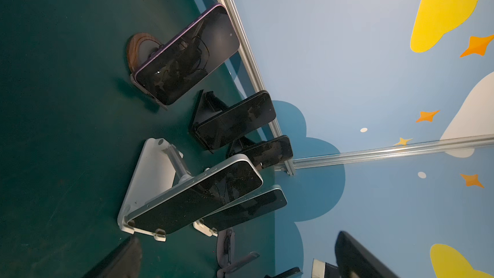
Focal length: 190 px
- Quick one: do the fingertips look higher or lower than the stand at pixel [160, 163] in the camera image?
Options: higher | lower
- lower
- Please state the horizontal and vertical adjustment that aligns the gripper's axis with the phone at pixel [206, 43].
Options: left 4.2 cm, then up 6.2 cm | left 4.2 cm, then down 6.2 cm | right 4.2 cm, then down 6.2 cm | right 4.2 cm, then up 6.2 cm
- left 4.2 cm, then up 6.2 cm
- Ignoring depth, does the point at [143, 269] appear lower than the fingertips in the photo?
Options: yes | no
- yes
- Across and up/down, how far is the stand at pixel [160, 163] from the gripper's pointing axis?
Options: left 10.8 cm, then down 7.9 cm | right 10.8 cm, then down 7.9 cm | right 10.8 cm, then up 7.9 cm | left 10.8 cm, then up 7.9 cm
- left 10.8 cm, then down 7.9 cm
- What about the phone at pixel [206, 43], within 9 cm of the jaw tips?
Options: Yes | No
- No
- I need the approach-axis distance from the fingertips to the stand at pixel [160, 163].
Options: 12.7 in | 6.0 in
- 6.0 in
